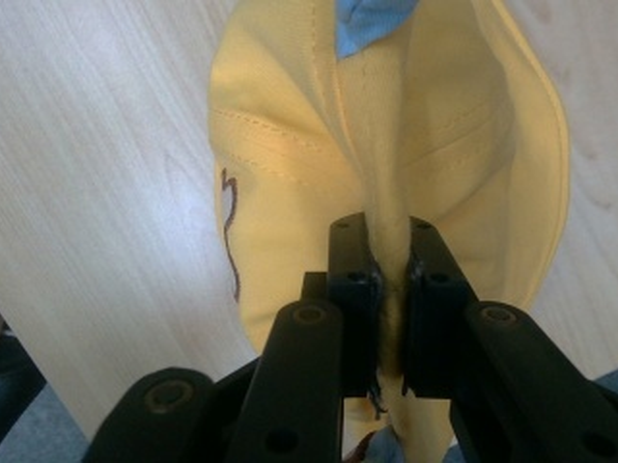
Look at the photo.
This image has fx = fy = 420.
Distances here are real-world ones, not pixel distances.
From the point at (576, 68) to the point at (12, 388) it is 55.5 centimeters.
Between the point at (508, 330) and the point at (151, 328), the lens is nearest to the point at (508, 330).
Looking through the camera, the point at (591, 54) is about 22.7 centimeters away.
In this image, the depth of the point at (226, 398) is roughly 6.6 centimeters.
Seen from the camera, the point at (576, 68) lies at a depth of 22.9 centimeters.
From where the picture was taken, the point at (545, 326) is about 26.1 centimeters away.
